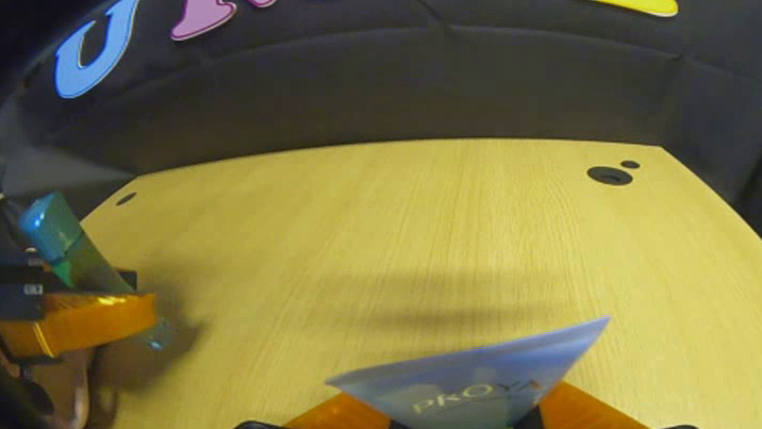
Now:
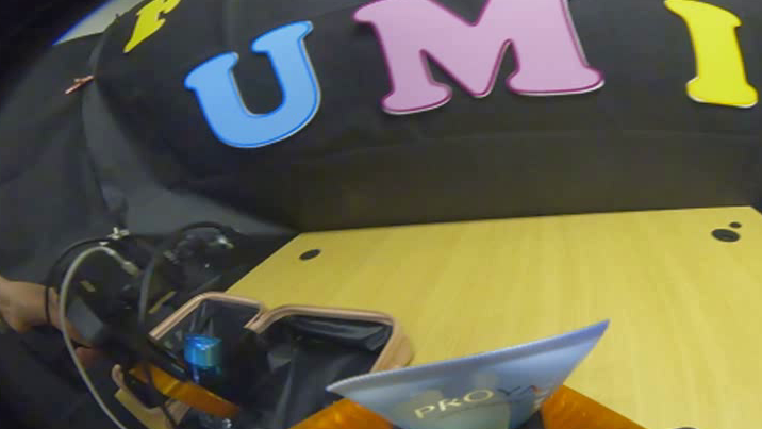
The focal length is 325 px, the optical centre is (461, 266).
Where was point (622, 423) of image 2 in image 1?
on the gripper
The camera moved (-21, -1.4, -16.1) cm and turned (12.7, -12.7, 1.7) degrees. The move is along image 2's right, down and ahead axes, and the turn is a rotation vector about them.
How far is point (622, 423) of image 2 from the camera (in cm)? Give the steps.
Same point in image 1: it moves with the camera, so can't triangulate
Depth by eye ~ 8.8 cm
